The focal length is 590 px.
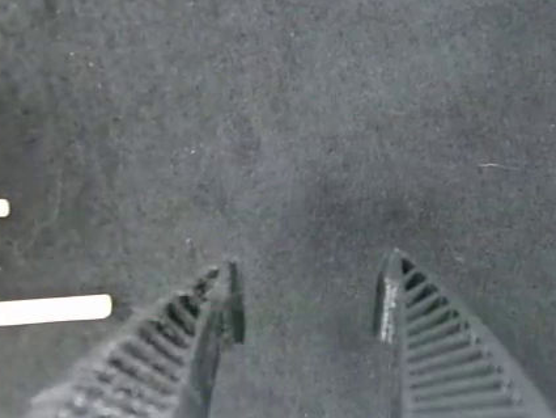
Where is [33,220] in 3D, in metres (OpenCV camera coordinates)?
(-0.065, 0.003, 0.159)

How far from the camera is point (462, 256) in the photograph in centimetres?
15.9

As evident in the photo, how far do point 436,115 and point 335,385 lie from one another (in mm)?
77

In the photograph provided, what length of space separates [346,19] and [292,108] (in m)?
0.029

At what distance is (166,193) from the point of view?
0.159 metres

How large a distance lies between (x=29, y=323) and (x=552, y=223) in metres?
0.141

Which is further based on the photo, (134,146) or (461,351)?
(134,146)

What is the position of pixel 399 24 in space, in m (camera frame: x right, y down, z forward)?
(0.033, -0.051, 0.162)

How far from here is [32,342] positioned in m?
0.157

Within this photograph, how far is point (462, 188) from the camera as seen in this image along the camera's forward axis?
0.160m

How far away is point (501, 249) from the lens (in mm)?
159

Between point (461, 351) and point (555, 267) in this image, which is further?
point (555, 267)

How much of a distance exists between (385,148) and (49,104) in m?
0.092

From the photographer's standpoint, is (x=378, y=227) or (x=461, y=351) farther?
(x=378, y=227)

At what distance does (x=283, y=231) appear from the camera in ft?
0.521

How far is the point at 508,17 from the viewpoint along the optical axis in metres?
0.162

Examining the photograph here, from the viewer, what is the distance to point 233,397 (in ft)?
0.512

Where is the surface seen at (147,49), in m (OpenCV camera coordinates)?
(-0.036, -0.044, 0.162)

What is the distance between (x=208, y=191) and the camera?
159 mm

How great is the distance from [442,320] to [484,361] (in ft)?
0.039

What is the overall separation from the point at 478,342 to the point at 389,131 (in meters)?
0.071
